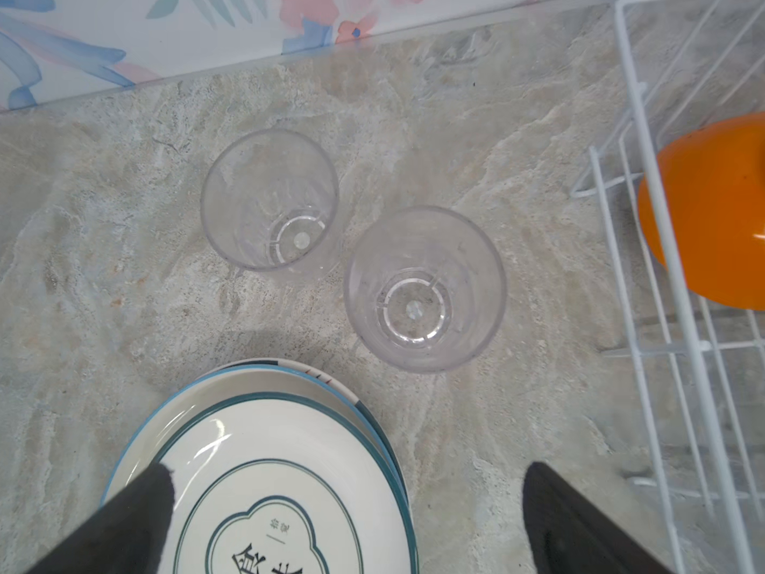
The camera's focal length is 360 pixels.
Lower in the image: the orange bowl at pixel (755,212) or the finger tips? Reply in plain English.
In the image, the finger tips appear lower than the orange bowl at pixel (755,212).

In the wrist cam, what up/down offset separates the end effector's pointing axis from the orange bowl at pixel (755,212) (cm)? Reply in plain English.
It's 3.1 cm up.

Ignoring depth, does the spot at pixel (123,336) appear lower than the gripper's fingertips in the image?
No.

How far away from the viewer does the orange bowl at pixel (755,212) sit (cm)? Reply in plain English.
Around 19.1 cm.

